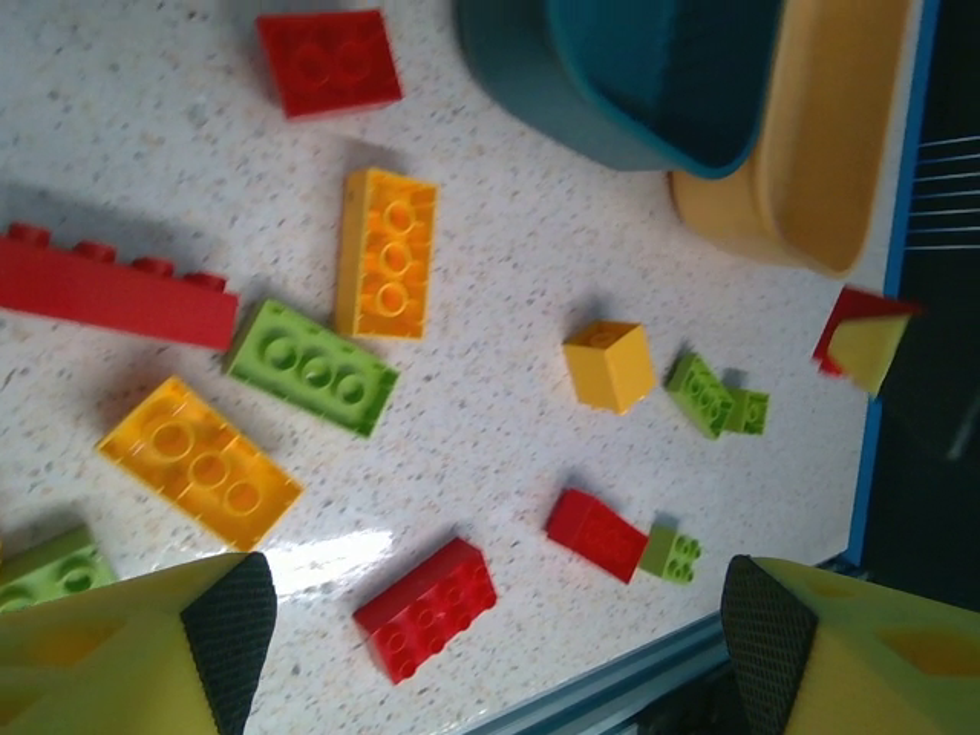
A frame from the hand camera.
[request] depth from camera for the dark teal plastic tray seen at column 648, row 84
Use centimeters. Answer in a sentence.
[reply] The z-distance from the camera to the dark teal plastic tray seen at column 648, row 84 is 34 centimeters.
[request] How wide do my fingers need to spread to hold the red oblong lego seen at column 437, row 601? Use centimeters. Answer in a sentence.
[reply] A gripper closing on the red oblong lego seen at column 437, row 601 needs an opening of about 4 centimeters.
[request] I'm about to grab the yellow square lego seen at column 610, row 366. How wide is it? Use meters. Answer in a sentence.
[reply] The estimated width of the yellow square lego seen at column 610, row 366 is 0.04 meters.
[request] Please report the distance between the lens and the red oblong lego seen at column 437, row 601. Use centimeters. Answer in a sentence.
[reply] Relative to the camera, the red oblong lego seen at column 437, row 601 sits at a depth of 27 centimeters.
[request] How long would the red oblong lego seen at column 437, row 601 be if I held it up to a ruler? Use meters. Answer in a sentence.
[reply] In real life, the red oblong lego seen at column 437, row 601 is about 0.06 meters long.
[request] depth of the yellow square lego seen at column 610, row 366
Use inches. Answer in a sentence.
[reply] The yellow square lego seen at column 610, row 366 is at a depth of 12 inches.
